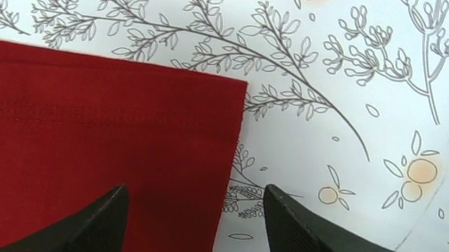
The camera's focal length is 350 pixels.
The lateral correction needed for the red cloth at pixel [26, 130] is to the left.
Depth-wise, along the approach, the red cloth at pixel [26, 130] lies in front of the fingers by 26 mm.
